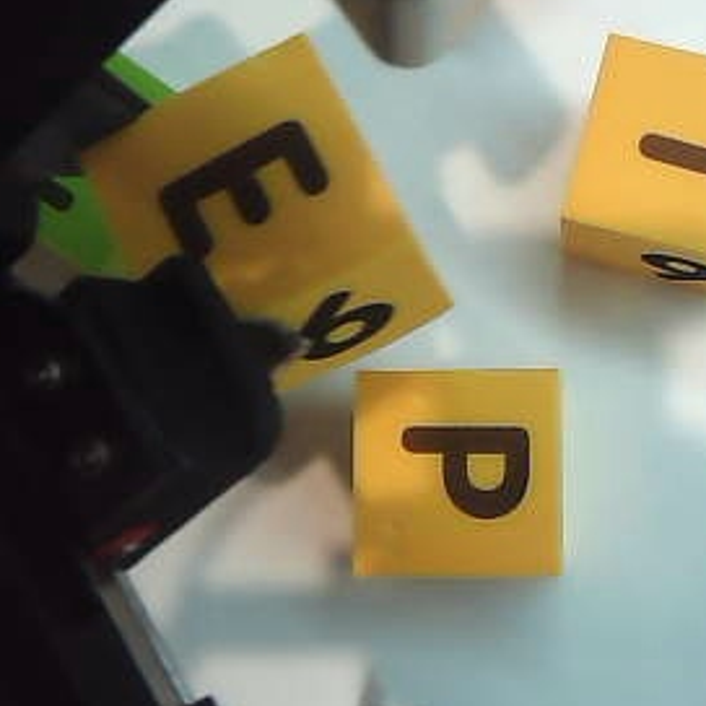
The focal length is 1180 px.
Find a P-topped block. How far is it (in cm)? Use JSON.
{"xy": [458, 468], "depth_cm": 28.5}
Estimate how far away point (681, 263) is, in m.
0.311
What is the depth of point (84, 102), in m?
0.222
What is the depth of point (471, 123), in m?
0.351
